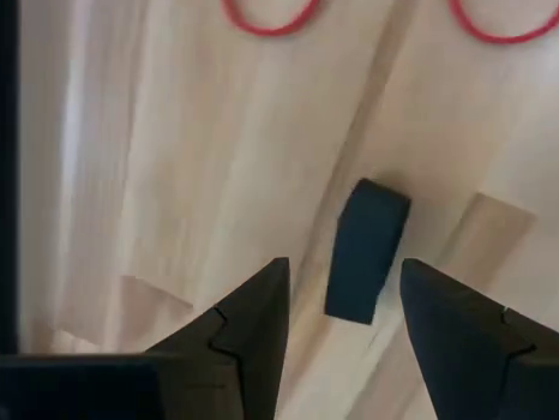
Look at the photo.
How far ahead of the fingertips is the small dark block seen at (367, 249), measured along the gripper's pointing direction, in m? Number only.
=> 0.026
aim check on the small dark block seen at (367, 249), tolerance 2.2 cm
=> yes
